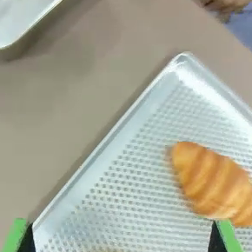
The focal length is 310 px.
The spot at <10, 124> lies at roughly 34.1 cm from the camera.
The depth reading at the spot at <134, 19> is 39.1 cm.
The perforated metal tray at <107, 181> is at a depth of 35.1 cm.
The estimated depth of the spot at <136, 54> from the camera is 38.3 cm.
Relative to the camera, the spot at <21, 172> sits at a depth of 33.5 cm.
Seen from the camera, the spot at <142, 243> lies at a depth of 34.3 cm.
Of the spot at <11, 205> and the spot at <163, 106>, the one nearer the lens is the spot at <11, 205>.
